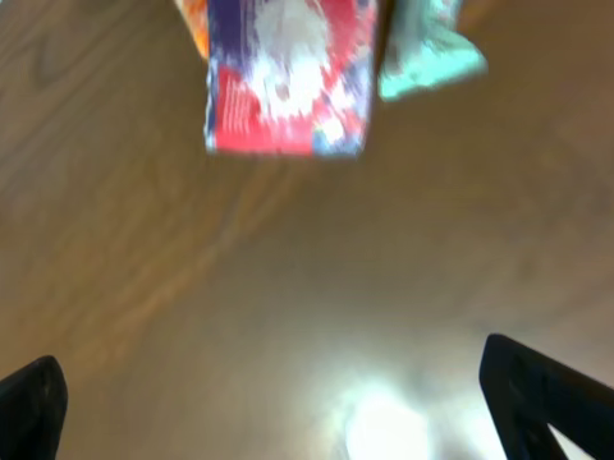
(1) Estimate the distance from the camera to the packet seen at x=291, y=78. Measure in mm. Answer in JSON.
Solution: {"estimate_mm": 290}
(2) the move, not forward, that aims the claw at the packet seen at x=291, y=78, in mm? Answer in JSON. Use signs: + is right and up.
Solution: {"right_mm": 20, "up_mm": 46}
